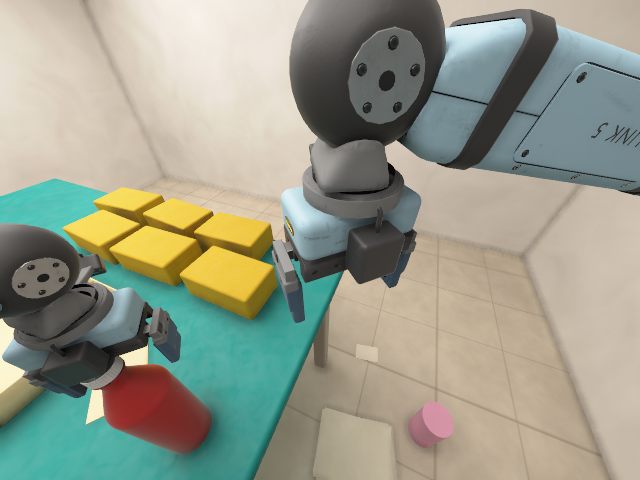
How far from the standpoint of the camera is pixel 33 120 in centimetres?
185.6

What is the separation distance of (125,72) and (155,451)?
10.461 feet

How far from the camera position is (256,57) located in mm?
1692

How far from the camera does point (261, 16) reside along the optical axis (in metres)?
1.53

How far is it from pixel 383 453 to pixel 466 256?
1.50m

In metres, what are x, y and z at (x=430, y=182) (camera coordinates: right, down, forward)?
(0.863, -0.449, 1.756)

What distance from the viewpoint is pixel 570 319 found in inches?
49.10

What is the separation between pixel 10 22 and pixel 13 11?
3.30 inches

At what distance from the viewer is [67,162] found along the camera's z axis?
6.888ft

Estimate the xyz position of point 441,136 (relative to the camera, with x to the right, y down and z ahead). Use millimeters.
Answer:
(62, -52, 114)

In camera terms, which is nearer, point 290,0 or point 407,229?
point 407,229

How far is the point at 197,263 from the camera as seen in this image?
0.62m

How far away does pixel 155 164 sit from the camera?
2.83 metres

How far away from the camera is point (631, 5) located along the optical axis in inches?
38.94

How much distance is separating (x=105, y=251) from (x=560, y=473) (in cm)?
186.7

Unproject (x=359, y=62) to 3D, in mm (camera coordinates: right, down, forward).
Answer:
(15, -69, 87)

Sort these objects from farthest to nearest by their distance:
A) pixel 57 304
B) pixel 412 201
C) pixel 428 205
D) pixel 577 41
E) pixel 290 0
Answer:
pixel 428 205, pixel 290 0, pixel 57 304, pixel 412 201, pixel 577 41

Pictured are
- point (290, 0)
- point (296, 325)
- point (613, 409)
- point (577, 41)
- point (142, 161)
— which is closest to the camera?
point (577, 41)

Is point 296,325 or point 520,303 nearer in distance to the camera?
point 296,325

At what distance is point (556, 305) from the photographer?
1368 millimetres

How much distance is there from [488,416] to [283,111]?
2.32m

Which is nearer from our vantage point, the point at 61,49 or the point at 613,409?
the point at 613,409

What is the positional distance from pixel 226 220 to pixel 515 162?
2.568ft
